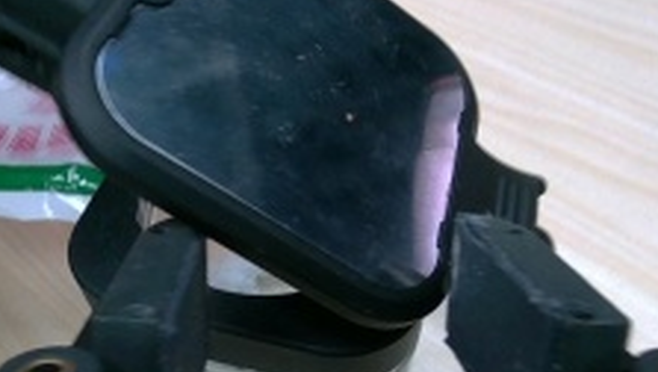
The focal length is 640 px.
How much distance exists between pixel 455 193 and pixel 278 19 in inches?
2.00

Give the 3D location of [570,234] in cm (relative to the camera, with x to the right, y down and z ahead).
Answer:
(8.5, 1.8, 23.5)

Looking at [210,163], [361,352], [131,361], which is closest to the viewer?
[131,361]

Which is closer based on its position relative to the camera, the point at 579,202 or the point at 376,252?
the point at 376,252

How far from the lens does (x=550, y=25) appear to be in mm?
320

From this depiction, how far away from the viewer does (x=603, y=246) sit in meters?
0.23

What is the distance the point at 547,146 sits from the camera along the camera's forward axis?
0.27 metres

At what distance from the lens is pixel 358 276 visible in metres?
0.11

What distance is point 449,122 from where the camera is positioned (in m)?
0.14

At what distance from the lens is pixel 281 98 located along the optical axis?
123 mm

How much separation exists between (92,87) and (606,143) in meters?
0.22

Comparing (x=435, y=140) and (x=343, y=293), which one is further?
(x=435, y=140)

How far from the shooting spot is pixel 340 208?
0.387 ft

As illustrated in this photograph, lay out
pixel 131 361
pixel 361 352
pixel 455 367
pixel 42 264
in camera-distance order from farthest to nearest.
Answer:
pixel 42 264 > pixel 455 367 > pixel 361 352 > pixel 131 361

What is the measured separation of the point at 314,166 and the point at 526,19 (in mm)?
240

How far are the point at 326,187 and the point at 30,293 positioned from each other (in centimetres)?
14.7

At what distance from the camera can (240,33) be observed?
0.410ft

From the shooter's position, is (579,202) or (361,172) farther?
(579,202)

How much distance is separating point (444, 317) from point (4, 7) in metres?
0.16

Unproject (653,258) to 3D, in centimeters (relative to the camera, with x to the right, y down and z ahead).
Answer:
(11.1, 2.5, 22.9)

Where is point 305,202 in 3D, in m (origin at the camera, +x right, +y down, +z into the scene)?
(-0.004, 0.003, 0.115)

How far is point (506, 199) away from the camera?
147mm
